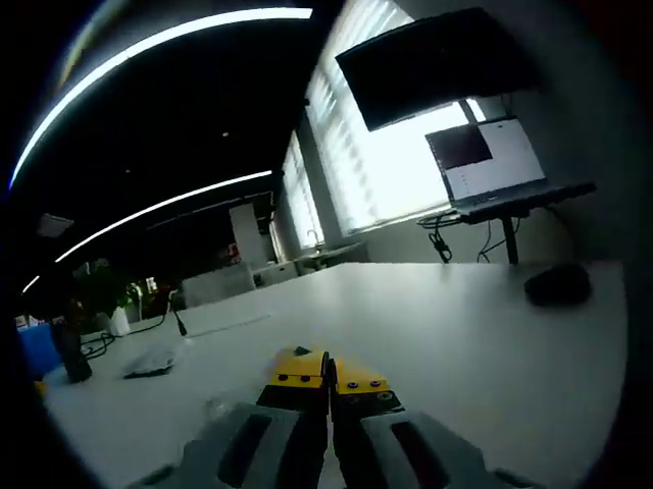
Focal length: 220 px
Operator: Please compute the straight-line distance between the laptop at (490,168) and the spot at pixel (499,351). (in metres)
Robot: That's roughly 0.576 m.
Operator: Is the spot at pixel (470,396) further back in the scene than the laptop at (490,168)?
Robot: no
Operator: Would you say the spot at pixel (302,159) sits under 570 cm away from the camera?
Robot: yes
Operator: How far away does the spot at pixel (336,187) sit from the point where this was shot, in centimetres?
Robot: The depth is 214.7 cm.
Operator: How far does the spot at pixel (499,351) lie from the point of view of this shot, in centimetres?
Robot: Around 14.3 cm.
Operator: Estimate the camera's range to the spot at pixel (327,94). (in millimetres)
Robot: 1807 mm or so.
